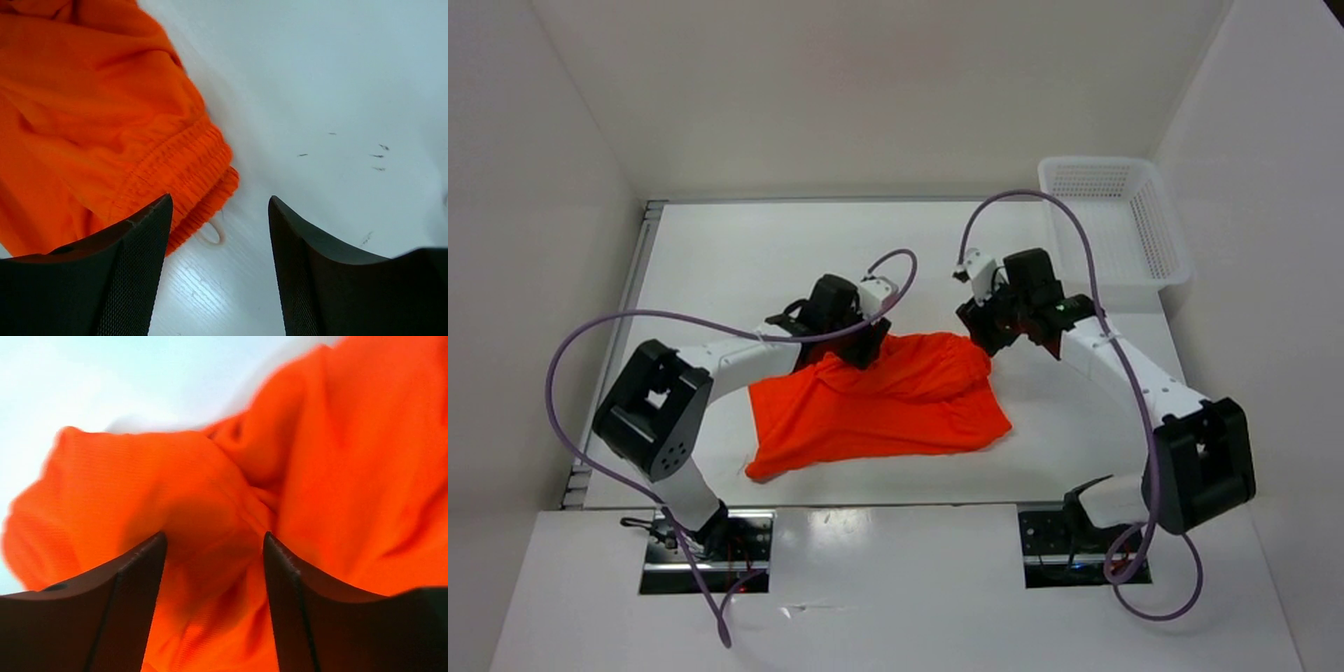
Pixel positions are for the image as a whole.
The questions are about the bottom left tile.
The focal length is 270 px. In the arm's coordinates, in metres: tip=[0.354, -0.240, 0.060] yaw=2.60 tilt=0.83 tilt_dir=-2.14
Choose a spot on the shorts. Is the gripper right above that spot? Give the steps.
Shorts: pixel (210, 476)
Going straight down, the gripper lands at: (212, 535)
Gap right in the image ≈ -0.001 m
Gap up in the image ≈ 0.033 m
Image right, in the arm's axes = (cos(yaw), sin(yaw)) = (cos(2.60), sin(2.60)) = (-0.857, 0.516)
Image up, in the arm's axes = (-sin(yaw), cos(yaw)) = (-0.516, -0.857)
Move = gap right × image right + gap up × image up = -0.001 × (-0.857, 0.516) + 0.033 × (-0.516, -0.857) = (-0.016, -0.029) m
Goal = tip + move = (0.354, -0.240) + (-0.016, -0.029) = (0.338, -0.269) m
Distance to move = √((-0.016)² + (-0.029)²) = 0.033 m
Lined up (within 0.02 m)? 0.033 ≥ 0.02, so no
